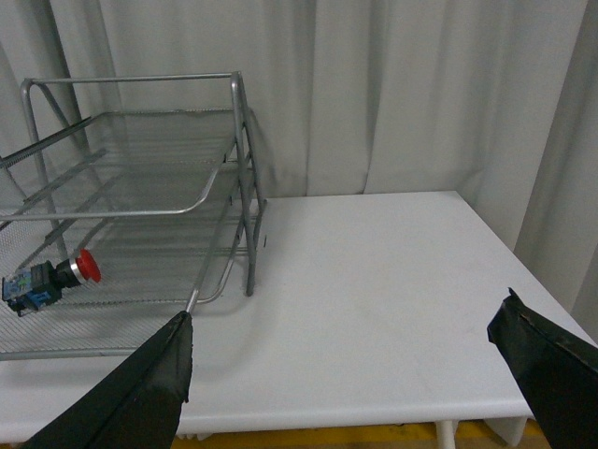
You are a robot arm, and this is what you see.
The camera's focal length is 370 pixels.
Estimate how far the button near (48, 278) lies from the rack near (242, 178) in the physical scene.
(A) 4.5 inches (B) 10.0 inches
B
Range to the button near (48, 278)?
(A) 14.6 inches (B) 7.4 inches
A
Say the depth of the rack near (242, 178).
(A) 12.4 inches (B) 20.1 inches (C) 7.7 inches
B
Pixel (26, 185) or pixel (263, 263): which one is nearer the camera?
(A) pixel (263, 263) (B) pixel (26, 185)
B
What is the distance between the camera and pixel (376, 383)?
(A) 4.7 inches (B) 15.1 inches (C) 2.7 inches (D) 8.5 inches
B
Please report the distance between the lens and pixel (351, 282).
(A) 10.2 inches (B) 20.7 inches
B
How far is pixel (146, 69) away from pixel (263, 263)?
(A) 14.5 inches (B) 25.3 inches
A
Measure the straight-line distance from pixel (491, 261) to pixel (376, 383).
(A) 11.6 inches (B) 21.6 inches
A
